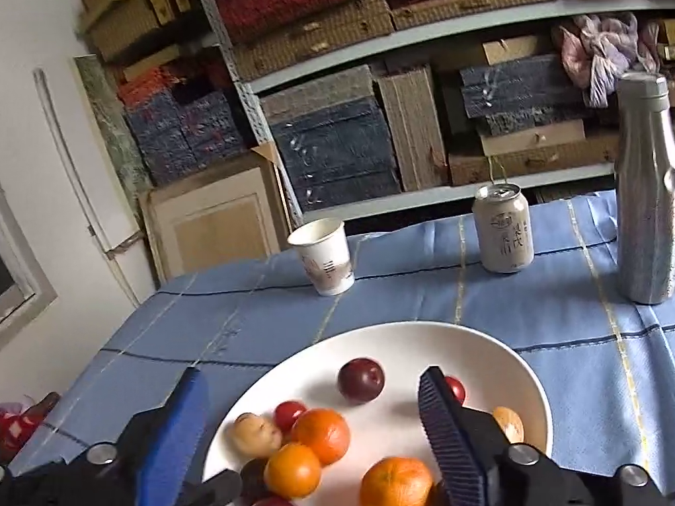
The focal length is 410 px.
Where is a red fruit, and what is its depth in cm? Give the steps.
Location: (362, 379)
Opposite edges: (337, 380), (384, 380)
Apparent size = 384 − 337 = 47 px
True size ≈ 3.9 cm
Depth = focal length × true size / apparent size = 410 × 3.9 / 47 = 34.0 cm
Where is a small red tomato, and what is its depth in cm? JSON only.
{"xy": [288, 412], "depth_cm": 31.8}
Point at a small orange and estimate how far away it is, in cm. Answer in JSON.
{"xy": [395, 489], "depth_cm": 21.1}
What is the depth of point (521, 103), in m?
1.06
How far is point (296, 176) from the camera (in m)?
1.43
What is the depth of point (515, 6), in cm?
90.5
